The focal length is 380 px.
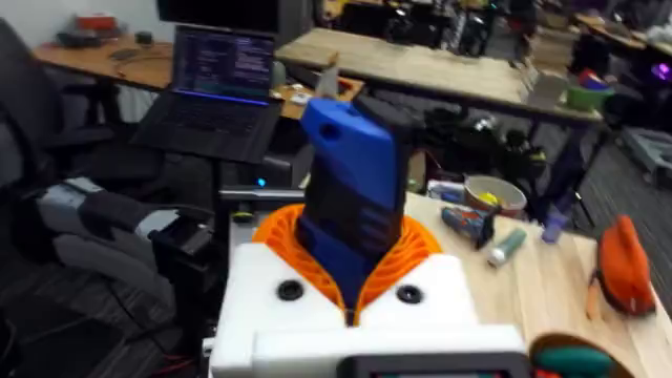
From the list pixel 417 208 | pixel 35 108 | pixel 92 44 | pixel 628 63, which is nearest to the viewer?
pixel 417 208

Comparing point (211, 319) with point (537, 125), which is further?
point (537, 125)

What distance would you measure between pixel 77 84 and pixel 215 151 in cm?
125.9

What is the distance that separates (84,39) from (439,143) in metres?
2.028

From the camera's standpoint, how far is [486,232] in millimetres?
799

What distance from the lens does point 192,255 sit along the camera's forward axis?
1.358 feet

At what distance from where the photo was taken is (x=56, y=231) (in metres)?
0.488

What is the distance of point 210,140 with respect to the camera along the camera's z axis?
105.5cm

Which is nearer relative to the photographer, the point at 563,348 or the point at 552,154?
the point at 563,348

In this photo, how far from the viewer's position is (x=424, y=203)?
91.3cm

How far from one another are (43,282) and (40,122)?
2.183ft

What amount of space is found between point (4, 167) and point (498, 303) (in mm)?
2113

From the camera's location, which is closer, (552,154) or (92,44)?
(92,44)

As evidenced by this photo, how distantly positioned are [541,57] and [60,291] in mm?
2657

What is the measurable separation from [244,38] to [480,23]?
1984 mm

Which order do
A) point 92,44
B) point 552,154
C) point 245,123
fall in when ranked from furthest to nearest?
1. point 552,154
2. point 92,44
3. point 245,123

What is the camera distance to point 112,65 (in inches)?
66.86

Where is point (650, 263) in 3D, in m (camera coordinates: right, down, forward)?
(1.772, 0.457, 2.196)

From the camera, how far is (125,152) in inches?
61.80

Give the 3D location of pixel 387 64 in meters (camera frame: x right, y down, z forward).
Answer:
(0.278, -0.700, 2.264)

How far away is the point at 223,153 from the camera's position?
3.369ft

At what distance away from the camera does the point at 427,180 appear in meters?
1.208

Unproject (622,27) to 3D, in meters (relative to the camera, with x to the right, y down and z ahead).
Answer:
(3.420, -1.892, 4.665)
